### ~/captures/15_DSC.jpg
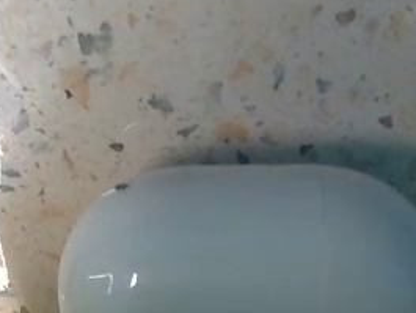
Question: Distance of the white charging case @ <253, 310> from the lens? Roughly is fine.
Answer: roughly 0.07 m

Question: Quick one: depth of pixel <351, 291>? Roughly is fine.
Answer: roughly 0.06 m

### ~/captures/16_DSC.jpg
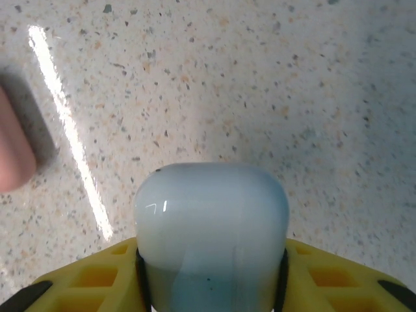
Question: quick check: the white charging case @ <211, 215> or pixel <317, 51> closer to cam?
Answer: the white charging case @ <211, 215>

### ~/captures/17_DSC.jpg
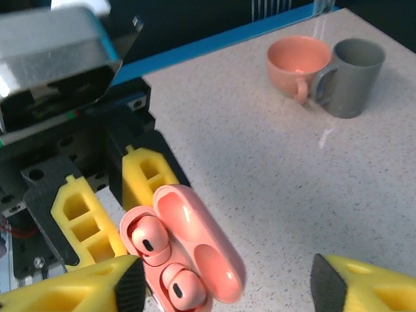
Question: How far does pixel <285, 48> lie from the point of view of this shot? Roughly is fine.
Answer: roughly 0.58 m

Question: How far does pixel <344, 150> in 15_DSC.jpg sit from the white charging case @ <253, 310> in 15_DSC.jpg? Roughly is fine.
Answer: roughly 0.02 m

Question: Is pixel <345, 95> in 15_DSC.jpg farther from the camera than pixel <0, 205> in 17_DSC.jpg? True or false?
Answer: false

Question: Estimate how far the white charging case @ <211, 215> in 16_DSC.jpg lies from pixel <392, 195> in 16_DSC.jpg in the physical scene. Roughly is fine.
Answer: roughly 0.14 m

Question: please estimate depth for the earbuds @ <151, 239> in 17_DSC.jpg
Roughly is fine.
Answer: roughly 0.13 m

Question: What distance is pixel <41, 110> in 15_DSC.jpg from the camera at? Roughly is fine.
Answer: roughly 0.08 m

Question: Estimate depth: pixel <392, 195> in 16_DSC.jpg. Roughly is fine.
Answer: roughly 0.15 m

